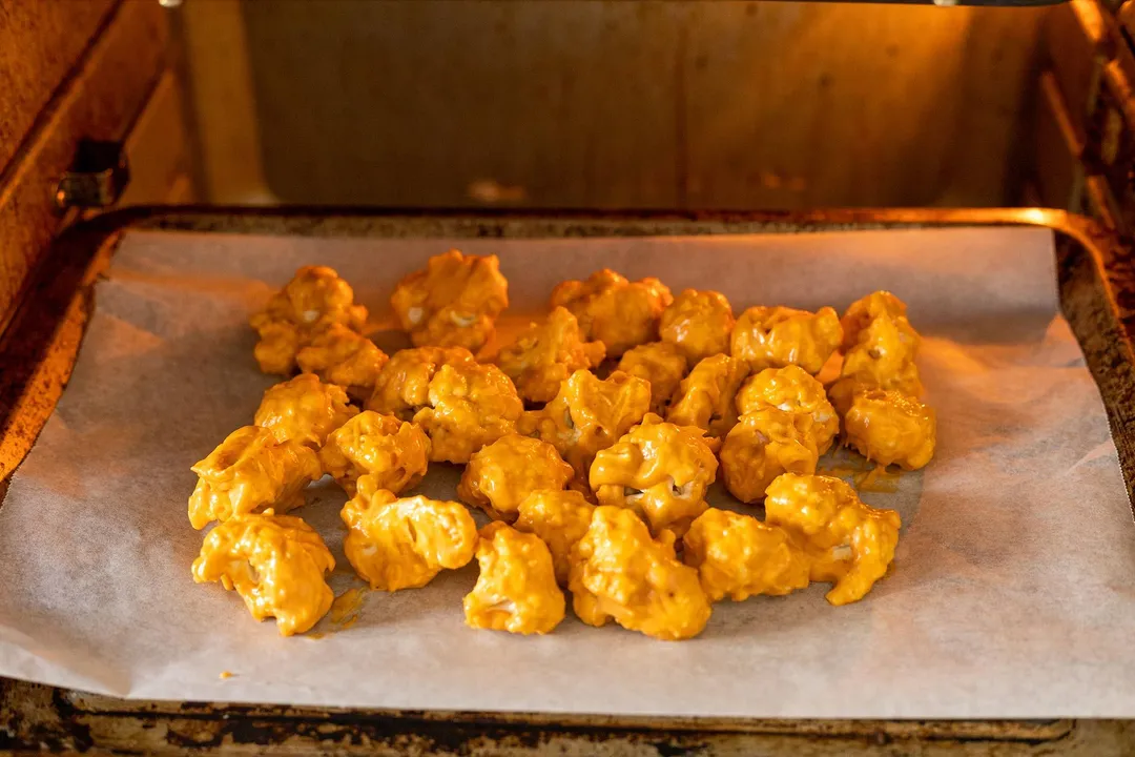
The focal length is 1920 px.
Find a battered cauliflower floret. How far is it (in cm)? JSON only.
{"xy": [270, 568], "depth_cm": 67.6}
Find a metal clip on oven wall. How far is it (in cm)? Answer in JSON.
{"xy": [95, 176], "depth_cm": 84.7}
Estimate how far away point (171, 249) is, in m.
0.858
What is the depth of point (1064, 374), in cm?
79.8
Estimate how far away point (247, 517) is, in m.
0.698
